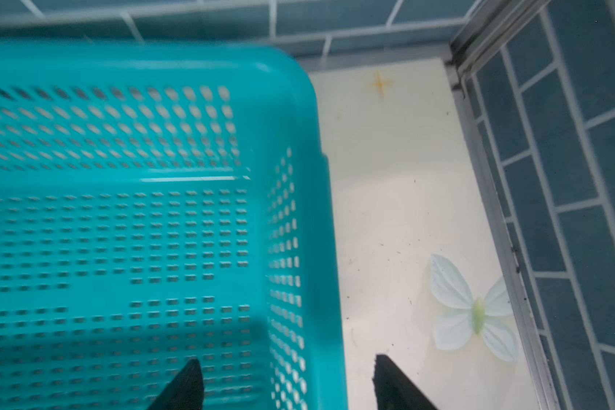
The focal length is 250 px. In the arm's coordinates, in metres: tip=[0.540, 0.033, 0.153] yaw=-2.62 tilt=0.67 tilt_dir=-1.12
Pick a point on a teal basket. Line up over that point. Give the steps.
Teal basket: pixel (131, 238)
Where the gripper would land: (276, 326)
Error right in the picture: about -0.129 m
Error up in the picture: about 0.065 m
Picture right, in the arm's axes = (cos(yaw), sin(yaw)) = (cos(-2.62), sin(-2.62)) = (-0.867, -0.498)
Picture up, in the arm's axes = (-sin(yaw), cos(yaw)) = (0.498, -0.867)
Move = error right * picture right + error up * picture up = -0.129 * (-0.867, -0.498) + 0.065 * (0.498, -0.867) = (0.144, 0.008) m
Target = tip + move = (0.540, 0.033) + (0.144, 0.008) = (0.684, 0.041) m
Distance to move = sqrt(0.144^2 + 0.008^2) = 0.144 m
Lined up before moving (within 0.02 m)? 0.144 >= 0.02, so no
